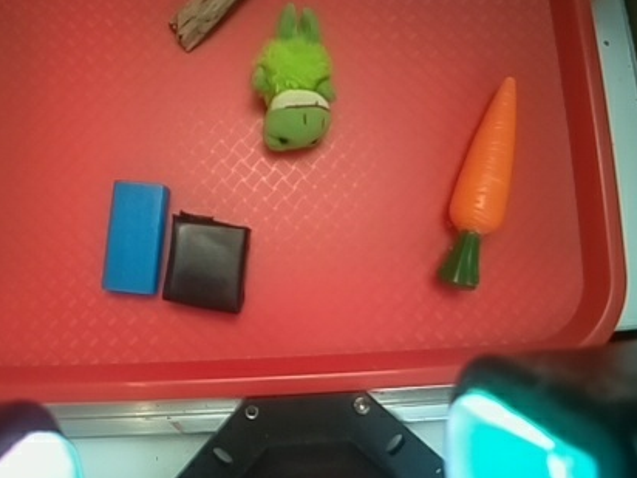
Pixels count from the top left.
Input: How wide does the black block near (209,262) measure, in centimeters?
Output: Around 4.2 centimeters, I'd say.
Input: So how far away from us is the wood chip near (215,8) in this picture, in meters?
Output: Around 0.294 meters.
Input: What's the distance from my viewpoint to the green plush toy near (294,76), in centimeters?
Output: 27.3 centimeters, roughly.
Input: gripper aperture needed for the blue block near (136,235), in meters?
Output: 0.030 meters or so.
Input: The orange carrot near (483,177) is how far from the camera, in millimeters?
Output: 283 millimeters, roughly.
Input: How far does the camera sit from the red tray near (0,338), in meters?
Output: It's about 0.289 meters away.
